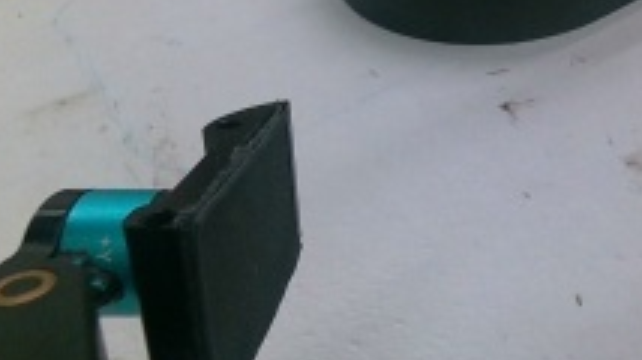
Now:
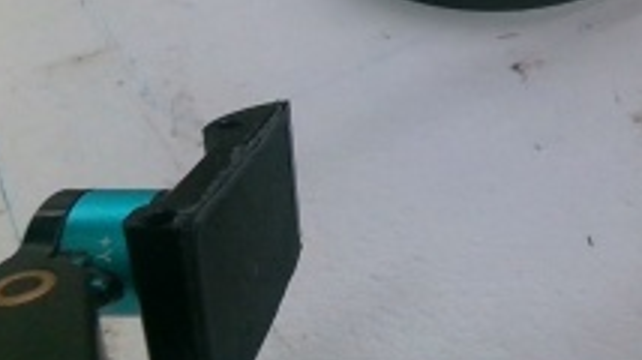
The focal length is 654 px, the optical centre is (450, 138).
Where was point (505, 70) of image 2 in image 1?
[494, 110]
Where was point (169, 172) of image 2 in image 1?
hidden
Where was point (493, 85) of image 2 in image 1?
[482, 126]
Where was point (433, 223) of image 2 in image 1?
[417, 281]
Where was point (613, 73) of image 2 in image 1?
[606, 111]
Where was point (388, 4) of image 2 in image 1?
[376, 38]
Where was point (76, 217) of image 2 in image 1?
on the gripper
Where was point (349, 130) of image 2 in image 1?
[333, 178]
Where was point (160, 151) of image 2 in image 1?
hidden
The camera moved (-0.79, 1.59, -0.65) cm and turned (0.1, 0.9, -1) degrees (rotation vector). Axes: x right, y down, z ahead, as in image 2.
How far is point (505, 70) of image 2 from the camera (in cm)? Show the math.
Same point in image 1: (494, 110)
Lens distortion: small
Without the rotation = (494, 110) rotated by (-0.1, -0.9, 1) degrees = (484, 112)
Disparity in y = 112 - 70 = 42 px
Pixels from centre = 112 - 138 = -26 px
Depth = (focal length * move down - pixels from centre * move ahead) / disparity = (654 * 1.59 - (-26) * (-0.65)) / 42 = (1039.86 - 16.9) / 42 = 1022.96 / 42 = 24.4 cm
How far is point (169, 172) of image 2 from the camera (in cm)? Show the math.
Same point in image 1: hidden, so can't triangulate
Depth by eye ~ 21.4 cm
